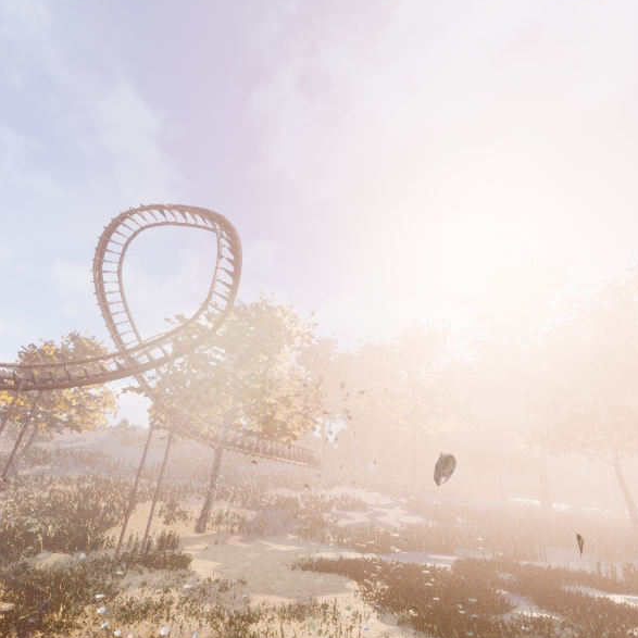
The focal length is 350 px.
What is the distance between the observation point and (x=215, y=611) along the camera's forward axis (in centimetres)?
1317

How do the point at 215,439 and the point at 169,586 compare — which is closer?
the point at 169,586

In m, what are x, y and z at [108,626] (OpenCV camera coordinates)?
(-6.59, 9.67, 11.11)

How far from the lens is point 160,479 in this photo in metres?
19.4

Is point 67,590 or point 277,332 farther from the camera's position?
point 277,332

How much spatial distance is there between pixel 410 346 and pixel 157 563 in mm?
48070

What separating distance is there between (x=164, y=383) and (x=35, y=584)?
924cm

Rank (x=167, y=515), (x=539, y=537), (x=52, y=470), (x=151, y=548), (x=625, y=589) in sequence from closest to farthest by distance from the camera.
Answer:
(x=625, y=589)
(x=151, y=548)
(x=167, y=515)
(x=539, y=537)
(x=52, y=470)

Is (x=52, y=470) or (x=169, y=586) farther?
(x=52, y=470)

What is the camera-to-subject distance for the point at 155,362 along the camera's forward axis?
70.2ft

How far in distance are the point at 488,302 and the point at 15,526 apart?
62934 millimetres

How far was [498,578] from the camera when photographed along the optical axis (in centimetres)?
1700

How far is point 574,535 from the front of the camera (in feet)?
108

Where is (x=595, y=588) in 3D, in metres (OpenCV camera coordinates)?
(14.06, 13.73, 17.23)

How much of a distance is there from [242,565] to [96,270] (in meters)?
22.9

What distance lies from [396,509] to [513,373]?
2354 centimetres

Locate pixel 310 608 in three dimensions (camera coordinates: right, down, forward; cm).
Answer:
(-28, 1006, 1208)

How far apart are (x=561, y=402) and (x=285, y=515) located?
35.5 m

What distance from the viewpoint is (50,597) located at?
12549 millimetres

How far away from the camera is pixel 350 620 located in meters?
11.1

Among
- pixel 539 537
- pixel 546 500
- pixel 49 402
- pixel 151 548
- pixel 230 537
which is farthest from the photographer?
pixel 546 500

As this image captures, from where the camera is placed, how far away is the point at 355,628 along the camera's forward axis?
32.3 ft

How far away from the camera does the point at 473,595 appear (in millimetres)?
13717
